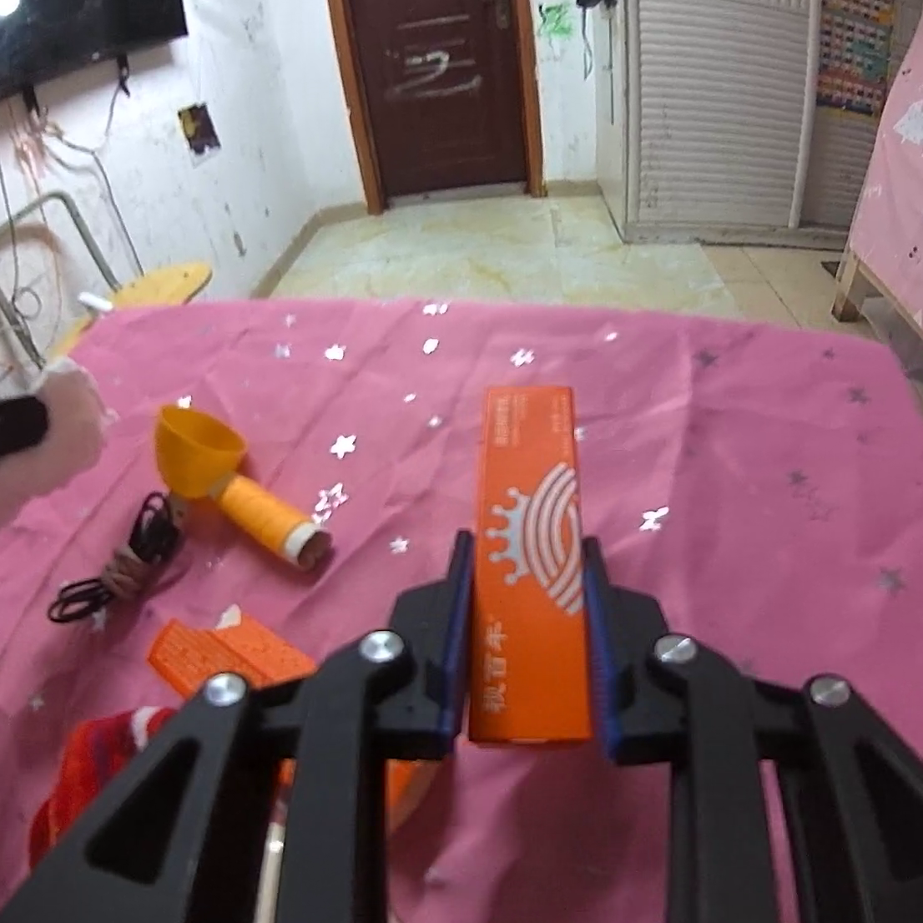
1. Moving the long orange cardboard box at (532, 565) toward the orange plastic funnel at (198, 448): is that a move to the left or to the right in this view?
left
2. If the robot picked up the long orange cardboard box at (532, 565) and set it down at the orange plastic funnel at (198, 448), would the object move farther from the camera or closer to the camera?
farther
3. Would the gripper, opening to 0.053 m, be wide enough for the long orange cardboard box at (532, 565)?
yes
